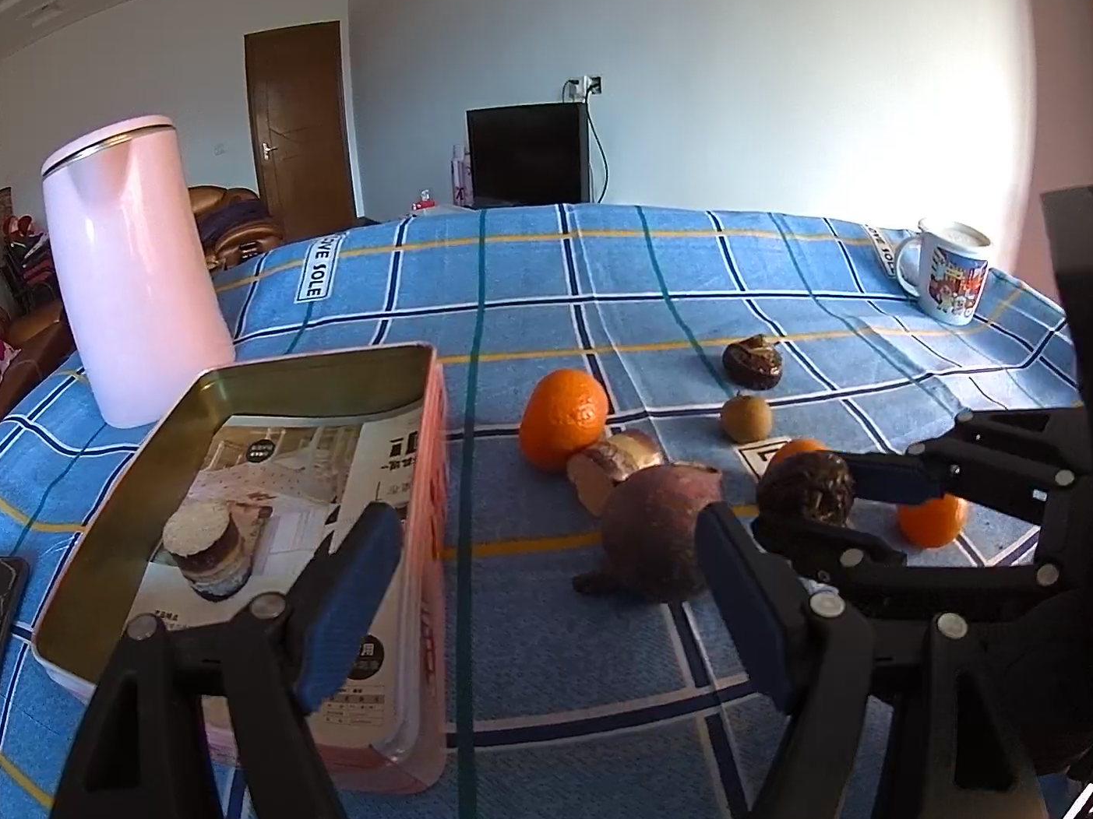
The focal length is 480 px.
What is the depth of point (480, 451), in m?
0.239
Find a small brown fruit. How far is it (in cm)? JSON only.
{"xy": [747, 416], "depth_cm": 22.9}
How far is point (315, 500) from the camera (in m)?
0.206
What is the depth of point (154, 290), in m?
0.245
